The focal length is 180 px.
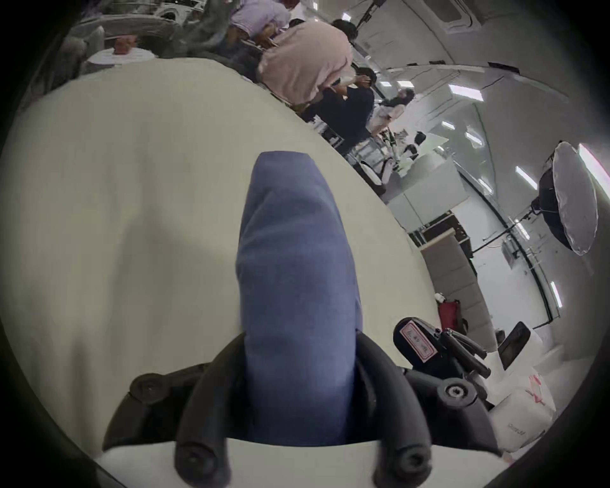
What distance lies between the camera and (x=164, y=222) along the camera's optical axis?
0.477 feet

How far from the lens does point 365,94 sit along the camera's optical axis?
1295mm

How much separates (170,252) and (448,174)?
3.939 m

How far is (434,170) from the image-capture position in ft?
8.591

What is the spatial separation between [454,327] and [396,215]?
296.2 cm

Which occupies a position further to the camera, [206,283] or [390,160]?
[390,160]

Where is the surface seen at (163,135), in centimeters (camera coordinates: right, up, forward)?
(-21.0, 16.2, 17.9)

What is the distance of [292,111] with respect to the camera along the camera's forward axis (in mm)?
749

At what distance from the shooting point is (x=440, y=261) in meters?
1.239

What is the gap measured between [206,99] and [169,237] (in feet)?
1.300

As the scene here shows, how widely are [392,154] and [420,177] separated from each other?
0.799m

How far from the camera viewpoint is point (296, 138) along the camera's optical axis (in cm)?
54.8

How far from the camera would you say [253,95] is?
0.525 metres

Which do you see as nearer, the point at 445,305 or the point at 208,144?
the point at 208,144

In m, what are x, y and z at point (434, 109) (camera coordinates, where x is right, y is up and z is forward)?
(3.991, 4.196, 3.596)

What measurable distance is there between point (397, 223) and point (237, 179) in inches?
45.25

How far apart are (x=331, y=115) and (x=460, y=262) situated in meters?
1.820

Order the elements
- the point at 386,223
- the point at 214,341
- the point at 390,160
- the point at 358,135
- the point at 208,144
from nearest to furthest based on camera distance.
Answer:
the point at 214,341 → the point at 208,144 → the point at 386,223 → the point at 358,135 → the point at 390,160

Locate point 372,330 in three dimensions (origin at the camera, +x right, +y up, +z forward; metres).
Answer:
(0.132, -0.168, 0.315)

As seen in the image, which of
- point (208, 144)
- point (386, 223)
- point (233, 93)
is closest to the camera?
point (208, 144)

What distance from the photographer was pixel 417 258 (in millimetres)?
1141

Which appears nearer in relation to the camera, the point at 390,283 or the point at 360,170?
the point at 390,283

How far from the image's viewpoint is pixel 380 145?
10.289 ft
